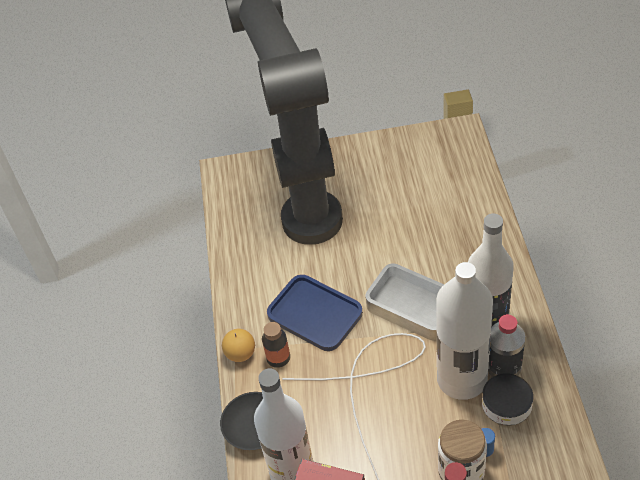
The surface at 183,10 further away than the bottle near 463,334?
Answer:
Yes.
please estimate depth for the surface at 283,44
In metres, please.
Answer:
1.71 meters.
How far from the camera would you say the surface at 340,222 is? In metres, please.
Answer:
1.98 meters.
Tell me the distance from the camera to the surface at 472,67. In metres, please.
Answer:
3.61 meters.
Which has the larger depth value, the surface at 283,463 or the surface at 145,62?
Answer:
The surface at 145,62.
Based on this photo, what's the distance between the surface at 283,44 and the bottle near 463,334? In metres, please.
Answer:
0.58 meters.
